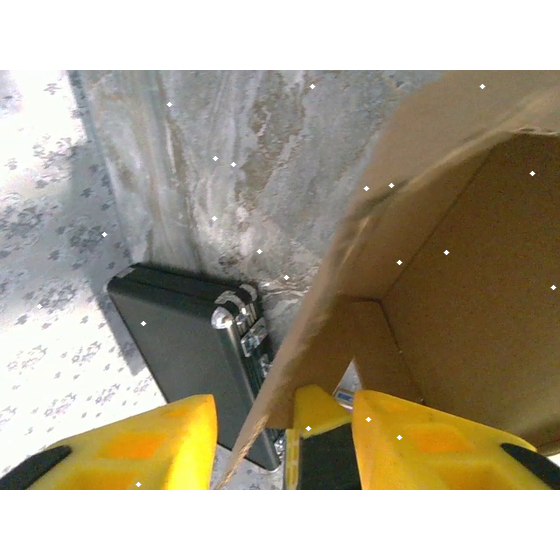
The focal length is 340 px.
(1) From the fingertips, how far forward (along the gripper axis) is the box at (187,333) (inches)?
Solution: 9.8 inches
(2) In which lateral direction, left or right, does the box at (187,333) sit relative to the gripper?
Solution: left
